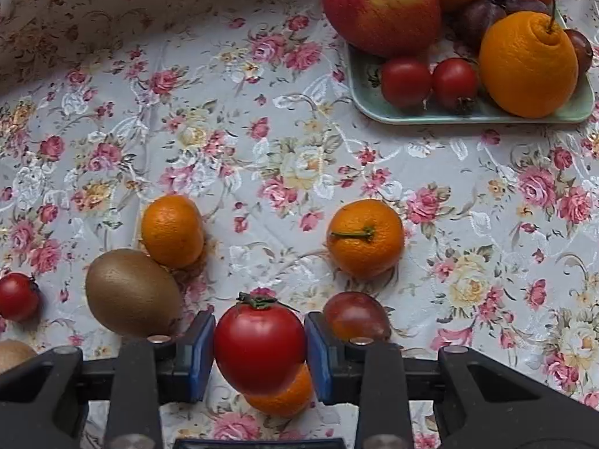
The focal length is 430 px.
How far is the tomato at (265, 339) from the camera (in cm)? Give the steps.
Physical size: about 2.9 cm
Edges: (229, 383), (290, 309)
Size in the image = sqrt((290 - 229)^2 + (383 - 309)^2) = 96 px
Distance = focal length * physical size / size in the image = 430 * 2.9 / 96 = 13.0 cm
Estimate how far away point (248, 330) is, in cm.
12.2
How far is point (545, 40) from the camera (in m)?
0.195
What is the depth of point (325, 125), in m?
0.277
